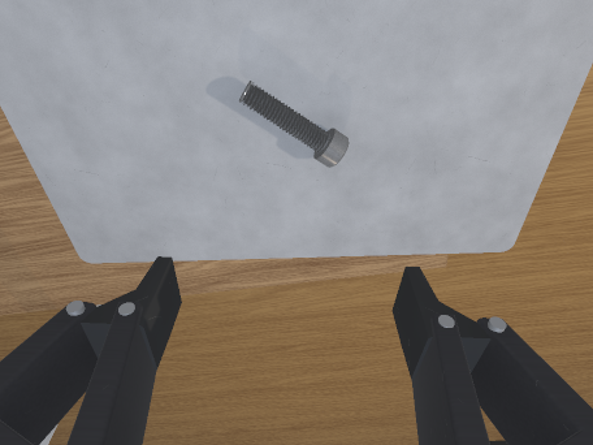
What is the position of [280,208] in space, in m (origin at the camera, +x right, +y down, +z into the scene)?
(-0.017, -0.014, 0.380)

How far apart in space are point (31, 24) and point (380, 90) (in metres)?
0.28

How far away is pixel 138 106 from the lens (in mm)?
316

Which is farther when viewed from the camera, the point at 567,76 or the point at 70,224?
the point at 70,224

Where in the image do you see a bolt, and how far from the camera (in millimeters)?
(297, 125), 304 millimeters

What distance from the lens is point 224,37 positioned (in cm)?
28.6

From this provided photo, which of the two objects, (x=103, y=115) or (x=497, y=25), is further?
(x=103, y=115)

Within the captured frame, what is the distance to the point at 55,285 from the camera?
444 mm

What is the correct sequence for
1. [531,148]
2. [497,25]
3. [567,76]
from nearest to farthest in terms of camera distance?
[497,25] → [567,76] → [531,148]

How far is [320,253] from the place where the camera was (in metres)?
0.42

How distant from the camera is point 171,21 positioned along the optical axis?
27.9 centimetres

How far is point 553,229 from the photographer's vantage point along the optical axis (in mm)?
1333

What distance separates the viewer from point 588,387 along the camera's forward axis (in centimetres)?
196.4

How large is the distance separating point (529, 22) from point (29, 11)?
1.242ft

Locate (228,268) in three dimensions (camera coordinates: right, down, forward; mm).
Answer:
(-82, 56, 430)

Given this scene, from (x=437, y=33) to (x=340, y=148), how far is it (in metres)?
0.11

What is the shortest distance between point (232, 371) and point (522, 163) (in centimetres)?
180.6

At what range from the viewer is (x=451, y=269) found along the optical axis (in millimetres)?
1447
